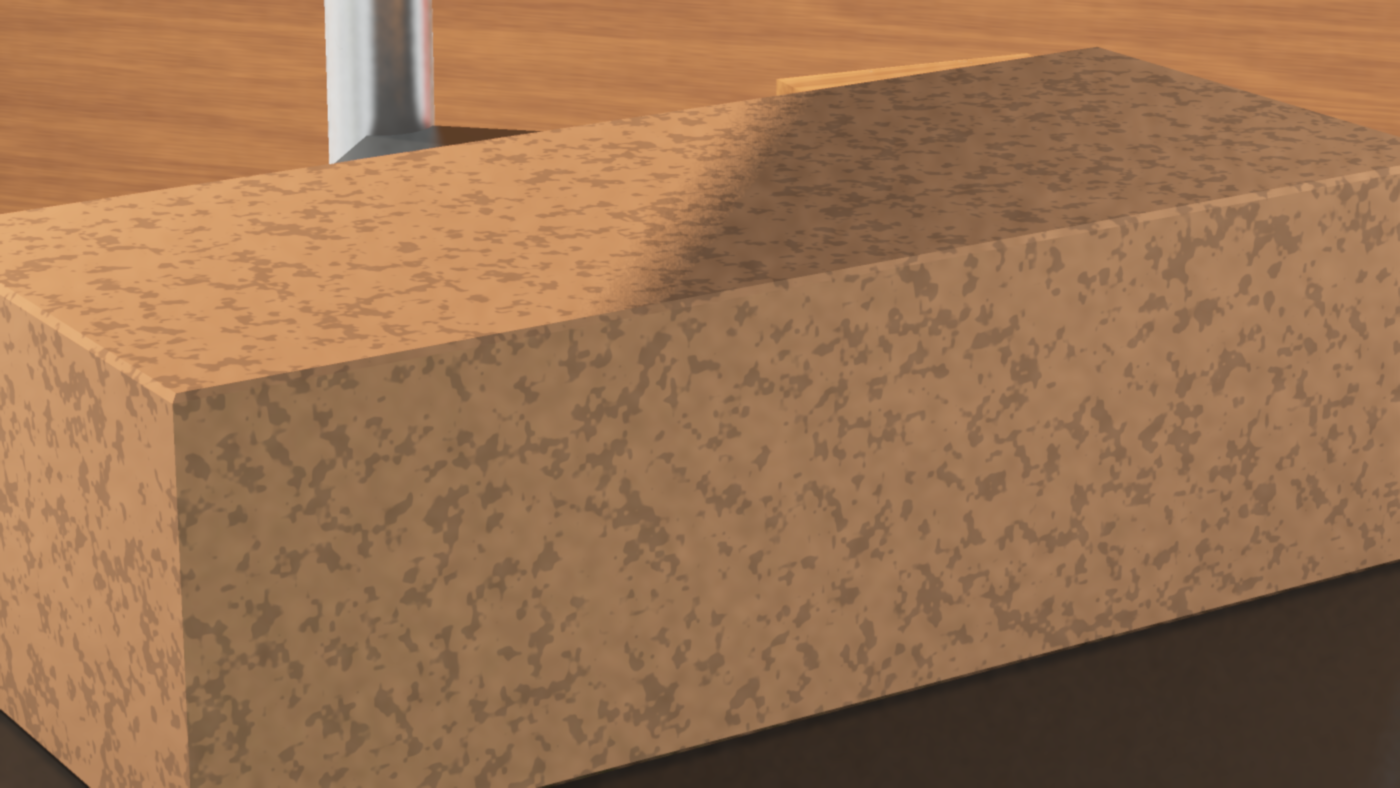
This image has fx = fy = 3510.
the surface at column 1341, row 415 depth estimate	45.8 centimetres
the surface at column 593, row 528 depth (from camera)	39.6 centimetres
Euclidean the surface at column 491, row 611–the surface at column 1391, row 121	315.0 centimetres
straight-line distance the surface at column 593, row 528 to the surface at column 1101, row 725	6.9 centimetres
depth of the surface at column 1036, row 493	43.2 centimetres
